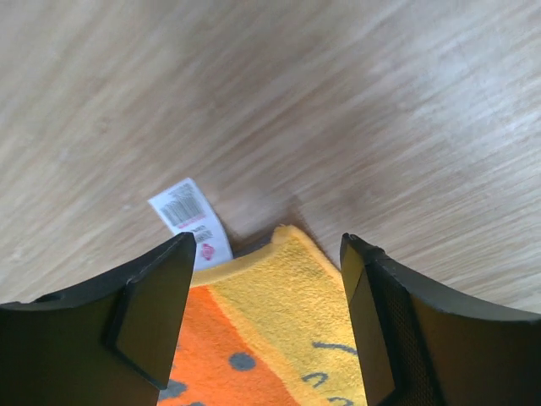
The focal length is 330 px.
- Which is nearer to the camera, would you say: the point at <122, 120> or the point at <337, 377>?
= point at <122, 120>
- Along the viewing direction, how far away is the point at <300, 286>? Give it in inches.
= 7.1
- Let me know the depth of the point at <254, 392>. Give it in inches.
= 9.1
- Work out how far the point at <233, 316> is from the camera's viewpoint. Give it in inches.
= 7.9
